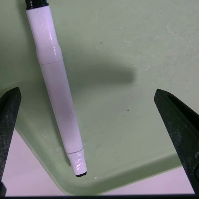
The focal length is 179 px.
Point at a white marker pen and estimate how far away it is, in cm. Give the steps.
Position in the image: (56, 91)
Edge pixels: (47, 89), (68, 84)
Span in the image = sqrt((68 - 47)^2 + (89 - 84)^2) = 22 px
Real span: about 1.5 cm
Depth = focal length * real span / span in the image = 179 * 1.5 / 22 = 12.2 cm
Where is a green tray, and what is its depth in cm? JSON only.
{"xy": [146, 55], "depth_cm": 13.3}
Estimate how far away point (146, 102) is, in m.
0.154
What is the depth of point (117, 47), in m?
0.128
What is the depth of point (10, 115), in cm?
10.5
